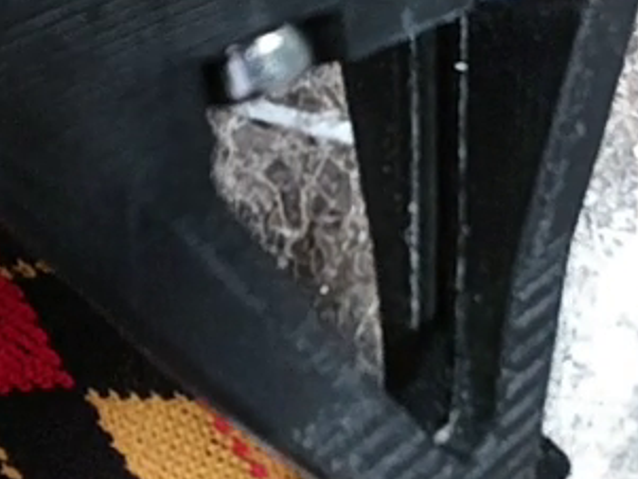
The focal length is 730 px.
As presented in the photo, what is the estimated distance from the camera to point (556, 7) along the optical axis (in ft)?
0.182

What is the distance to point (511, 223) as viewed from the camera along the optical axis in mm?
65

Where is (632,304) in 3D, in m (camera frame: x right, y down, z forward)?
(0.054, 0.011, 0.117)

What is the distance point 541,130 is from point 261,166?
0.222 ft

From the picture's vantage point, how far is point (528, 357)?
0.235ft

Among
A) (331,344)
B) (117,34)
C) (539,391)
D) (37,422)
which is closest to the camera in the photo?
(117,34)

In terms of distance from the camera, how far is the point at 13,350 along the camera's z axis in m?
0.098

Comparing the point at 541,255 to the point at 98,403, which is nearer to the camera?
the point at 541,255

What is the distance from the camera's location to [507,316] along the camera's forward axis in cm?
6.8

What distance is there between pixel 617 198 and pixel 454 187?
68 millimetres

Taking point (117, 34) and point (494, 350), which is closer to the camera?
point (117, 34)

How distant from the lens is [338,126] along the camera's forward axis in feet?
0.407

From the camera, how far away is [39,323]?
0.099 meters

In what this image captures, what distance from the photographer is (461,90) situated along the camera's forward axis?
6.3 cm

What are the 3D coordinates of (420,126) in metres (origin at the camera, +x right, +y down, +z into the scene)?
(0.010, -0.011, 0.068)

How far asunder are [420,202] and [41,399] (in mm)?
61

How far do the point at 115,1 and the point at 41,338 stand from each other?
3.03 inches

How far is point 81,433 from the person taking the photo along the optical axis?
0.095m

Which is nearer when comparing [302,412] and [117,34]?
[117,34]

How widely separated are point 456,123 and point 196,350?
0.109 ft

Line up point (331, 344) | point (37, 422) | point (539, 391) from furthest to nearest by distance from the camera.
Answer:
point (37, 422) → point (539, 391) → point (331, 344)

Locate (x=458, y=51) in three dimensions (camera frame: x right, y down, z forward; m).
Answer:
(0.012, -0.017, 0.062)

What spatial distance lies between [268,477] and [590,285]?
0.206 ft
